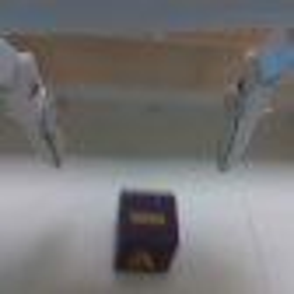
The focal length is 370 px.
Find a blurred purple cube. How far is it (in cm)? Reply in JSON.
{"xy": [148, 232], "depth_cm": 20.8}
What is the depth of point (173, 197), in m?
0.22
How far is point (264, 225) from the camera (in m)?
0.26
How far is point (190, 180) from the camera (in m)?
0.28
